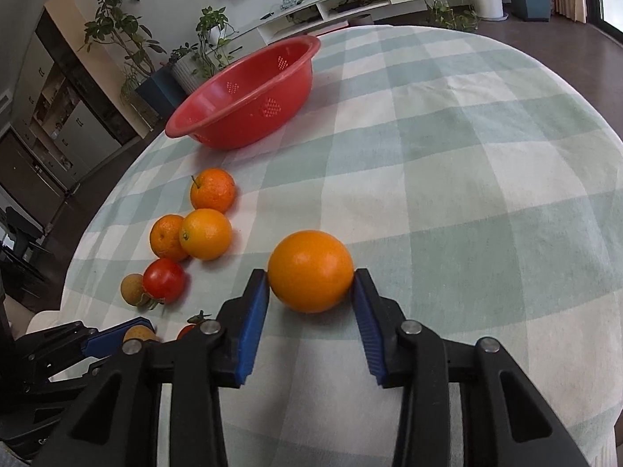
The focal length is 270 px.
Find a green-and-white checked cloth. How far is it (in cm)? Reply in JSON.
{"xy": [491, 205], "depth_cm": 11.8}
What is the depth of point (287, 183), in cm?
19.8
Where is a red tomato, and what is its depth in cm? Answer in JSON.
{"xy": [164, 277], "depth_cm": 16.2}
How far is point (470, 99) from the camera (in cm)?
17.6
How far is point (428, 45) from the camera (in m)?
0.27
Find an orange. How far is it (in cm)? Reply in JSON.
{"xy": [309, 271], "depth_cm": 10.8}
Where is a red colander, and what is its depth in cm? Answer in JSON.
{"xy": [247, 101], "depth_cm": 19.7}
